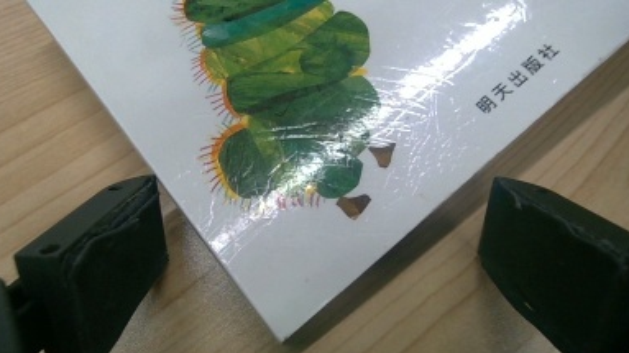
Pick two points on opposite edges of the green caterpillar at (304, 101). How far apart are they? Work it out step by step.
True size ≈ 3.8 cm
Endpoints: (227, 115), (374, 90)
Apparent size = sqrt((374 - 227)^2 + (115 - 90)^2) = 149 px
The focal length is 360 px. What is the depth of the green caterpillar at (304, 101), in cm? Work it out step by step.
Distance = focal length * true size / apparent size = 360 * 3.8 / 149 = 9.2 cm
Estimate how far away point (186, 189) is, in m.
0.08
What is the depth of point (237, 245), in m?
0.08
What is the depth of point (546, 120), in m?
0.12
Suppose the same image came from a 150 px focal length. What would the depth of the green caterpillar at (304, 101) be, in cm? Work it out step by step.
Distance = focal length * true size / apparent size = 150 * 3.8 / 149 = 3.8 cm
